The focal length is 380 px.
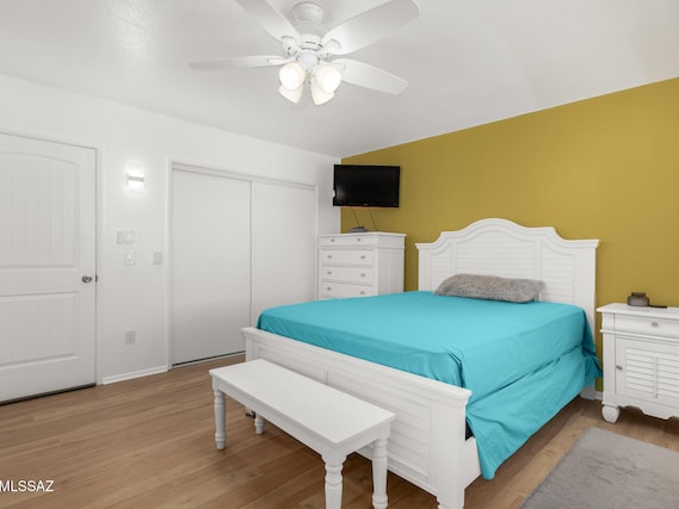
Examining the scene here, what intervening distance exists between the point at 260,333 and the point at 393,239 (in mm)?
2145

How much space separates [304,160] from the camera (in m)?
4.75

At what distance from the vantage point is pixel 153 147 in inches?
137

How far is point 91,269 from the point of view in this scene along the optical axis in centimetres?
314

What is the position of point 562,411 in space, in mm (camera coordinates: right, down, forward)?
(1613, 1140, 2755)

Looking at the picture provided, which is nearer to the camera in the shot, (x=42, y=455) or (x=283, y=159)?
(x=42, y=455)

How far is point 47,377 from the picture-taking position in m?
2.94

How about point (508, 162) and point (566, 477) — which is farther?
point (508, 162)

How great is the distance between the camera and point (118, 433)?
2.32m

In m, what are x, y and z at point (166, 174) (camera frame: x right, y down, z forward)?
(-1.65, -0.76, 3.54)

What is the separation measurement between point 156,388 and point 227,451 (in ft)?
4.42

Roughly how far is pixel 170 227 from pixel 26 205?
3.56ft

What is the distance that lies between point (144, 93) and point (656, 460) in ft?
13.8

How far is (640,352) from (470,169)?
2111mm

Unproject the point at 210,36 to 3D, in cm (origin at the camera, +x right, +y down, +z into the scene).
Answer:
(-76, -129, 220)

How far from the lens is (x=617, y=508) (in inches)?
65.6

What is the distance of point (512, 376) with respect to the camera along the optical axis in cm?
192

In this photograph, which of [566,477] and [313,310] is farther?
[313,310]

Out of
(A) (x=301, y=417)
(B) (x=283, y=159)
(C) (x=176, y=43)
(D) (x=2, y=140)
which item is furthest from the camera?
(B) (x=283, y=159)

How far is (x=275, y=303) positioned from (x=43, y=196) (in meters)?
2.50

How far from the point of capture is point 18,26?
7.01ft

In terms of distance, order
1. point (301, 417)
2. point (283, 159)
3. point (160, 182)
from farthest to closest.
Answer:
point (283, 159), point (160, 182), point (301, 417)

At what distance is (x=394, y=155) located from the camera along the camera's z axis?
14.8ft
